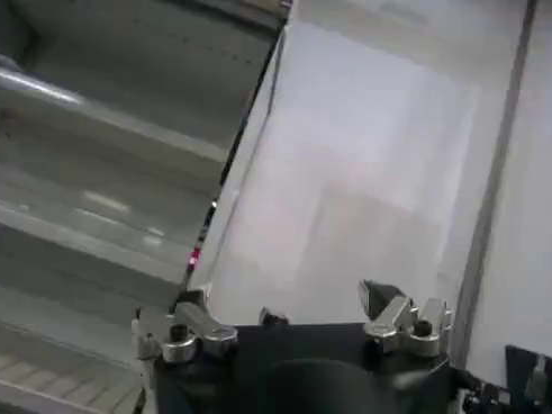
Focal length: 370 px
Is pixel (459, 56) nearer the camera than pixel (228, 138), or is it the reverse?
pixel (228, 138)

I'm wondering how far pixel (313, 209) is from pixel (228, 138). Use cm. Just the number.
46

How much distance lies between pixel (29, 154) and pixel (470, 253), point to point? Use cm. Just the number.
183

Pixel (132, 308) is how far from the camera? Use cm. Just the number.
124

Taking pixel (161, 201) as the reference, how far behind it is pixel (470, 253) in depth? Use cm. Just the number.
31

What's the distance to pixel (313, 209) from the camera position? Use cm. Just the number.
159

